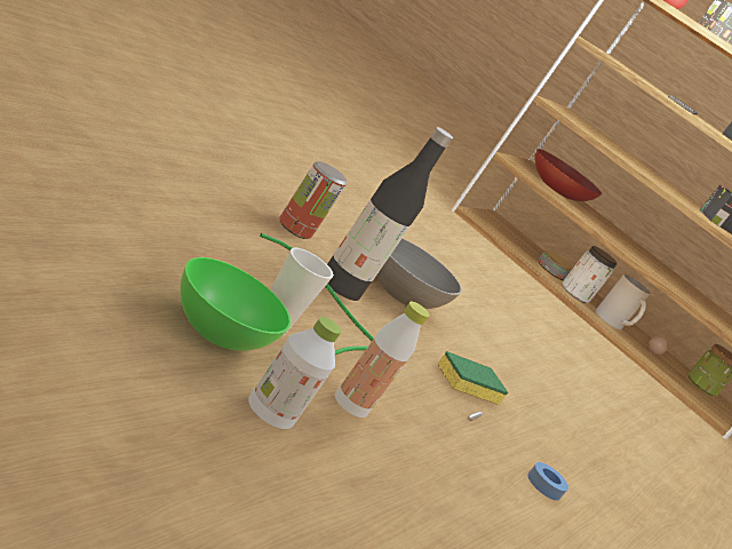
[request] between the sponge @ (472, 378) and the bottle @ (381, 361) which is further from camera
[A] the bottle [B] the sponge
[reply] B
[request] Quick one: depth of the bowl @ (232, 301)?
[A] 4.4 feet [B] 7.4 feet
[reply] A
[request] Which sits closer to the camera, point (390, 285) or point (281, 400), in this frame?
[A] point (390, 285) [B] point (281, 400)
[reply] B
[request] Depth estimate for point (63, 16), please.
[A] 12.4 feet [B] 6.7 feet [C] 3.6 feet
[reply] B
[request] For this image, determine the depth of point (410, 253).
[A] 12.5 feet [B] 6.1 feet
[reply] B
[request] Please report the distance between the lens and point (708, 318).
[A] 11.4 feet [B] 26.4 feet [C] 17.3 feet [D] 7.5 feet
[reply] D
[request] What's the 3D distance point (396, 241) to the sponge @ (472, 378)?
[A] 1.1 feet [B] 1.6 feet [C] 0.8 feet
[reply] C
[request] what is distance of point (396, 241) to the camera
[A] 5.3 feet [B] 2.6 feet
[reply] A
